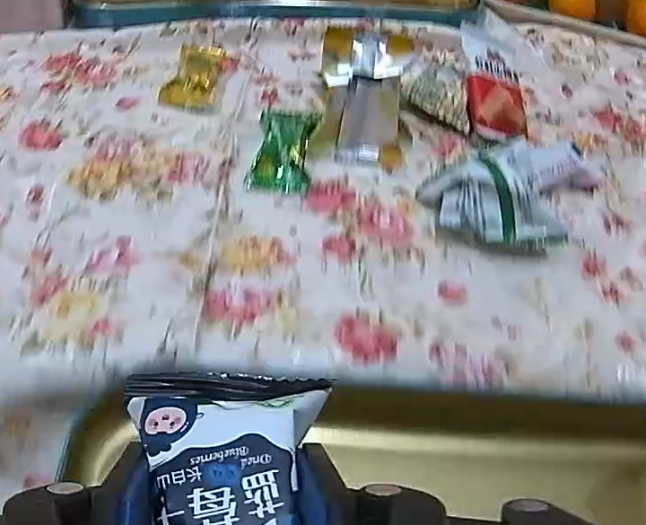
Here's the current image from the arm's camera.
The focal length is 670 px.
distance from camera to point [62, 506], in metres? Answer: ~0.094 metres.
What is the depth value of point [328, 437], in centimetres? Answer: ~27.5 centimetres.
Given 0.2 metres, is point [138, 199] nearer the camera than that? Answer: No.
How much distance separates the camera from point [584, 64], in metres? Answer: ~0.480 metres.
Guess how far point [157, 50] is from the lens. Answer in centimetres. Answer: ~42.8 centimetres.
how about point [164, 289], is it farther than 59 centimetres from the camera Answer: No.
